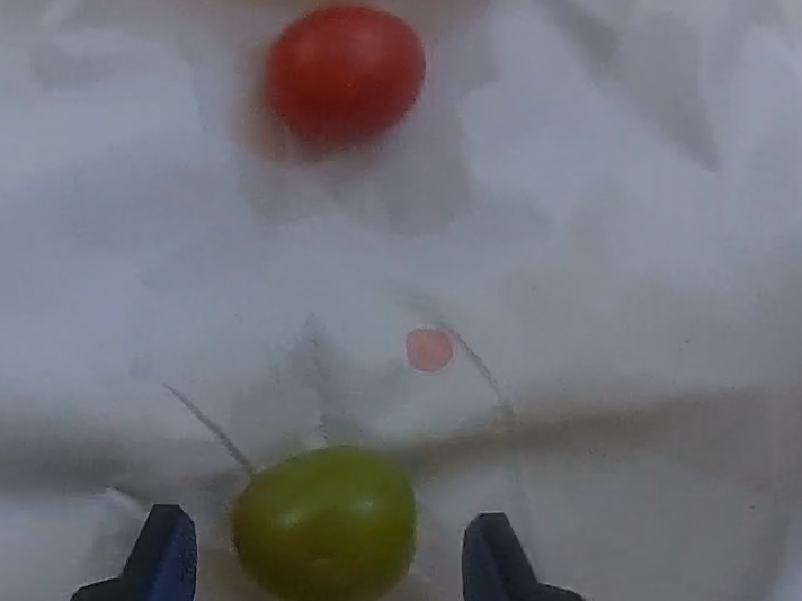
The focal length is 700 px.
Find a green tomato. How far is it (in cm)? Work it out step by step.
Location: (324, 526)
Opposite edges: (233, 527), (415, 527)
Apparent span = 415 − 233 = 182 px
Real span ≈ 3.2 cm
Distance = focal length × real span ÷ apparent span = 700 × 3.2 ÷ 182 = 12.3 cm
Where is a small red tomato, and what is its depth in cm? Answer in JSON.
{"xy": [344, 69], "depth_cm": 13.5}
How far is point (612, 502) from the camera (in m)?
0.14
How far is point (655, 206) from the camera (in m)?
0.16
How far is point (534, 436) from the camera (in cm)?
14.3
